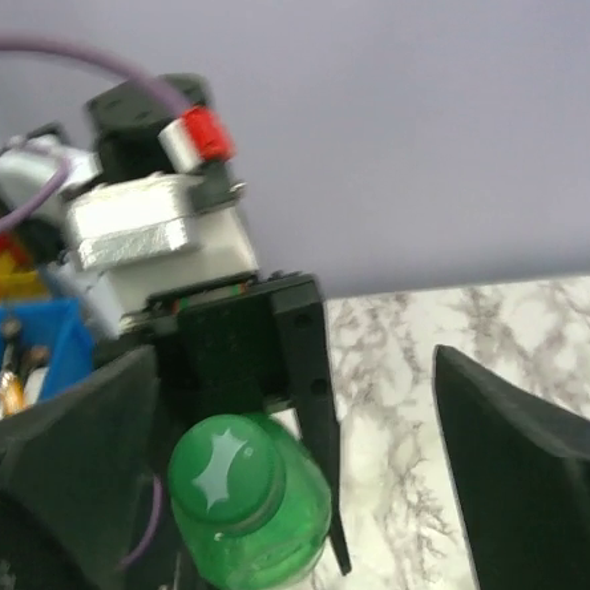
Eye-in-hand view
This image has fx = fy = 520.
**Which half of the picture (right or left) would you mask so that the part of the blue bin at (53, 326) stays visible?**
right

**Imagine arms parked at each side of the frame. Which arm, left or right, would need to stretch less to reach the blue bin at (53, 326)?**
left

